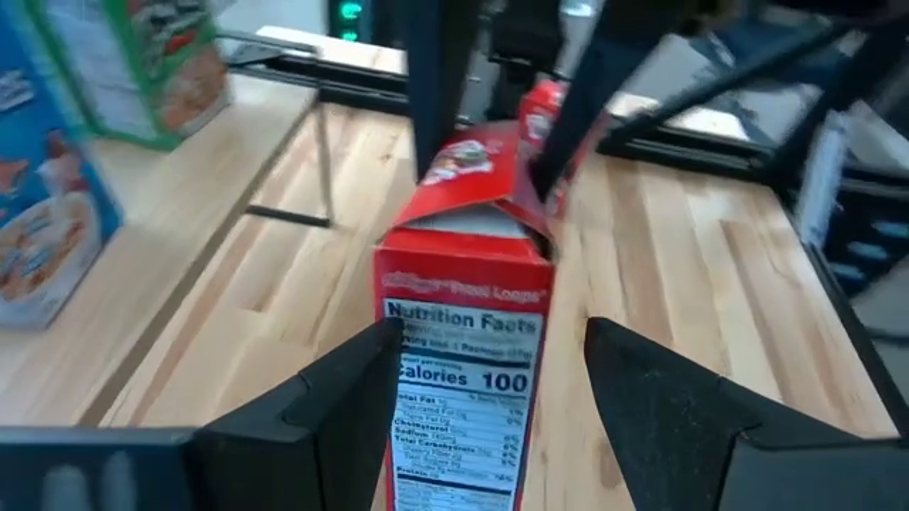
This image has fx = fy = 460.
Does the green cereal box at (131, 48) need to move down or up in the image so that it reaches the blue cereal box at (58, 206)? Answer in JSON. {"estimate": "down"}
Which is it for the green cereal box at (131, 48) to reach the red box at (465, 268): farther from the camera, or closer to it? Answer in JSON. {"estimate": "closer"}
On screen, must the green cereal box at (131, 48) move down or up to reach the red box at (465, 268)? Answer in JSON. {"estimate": "down"}
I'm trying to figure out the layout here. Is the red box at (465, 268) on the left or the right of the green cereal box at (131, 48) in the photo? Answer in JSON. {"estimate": "right"}
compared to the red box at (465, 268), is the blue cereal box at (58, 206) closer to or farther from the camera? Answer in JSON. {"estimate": "farther"}
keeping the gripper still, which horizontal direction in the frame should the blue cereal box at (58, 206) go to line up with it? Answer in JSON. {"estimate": "right"}
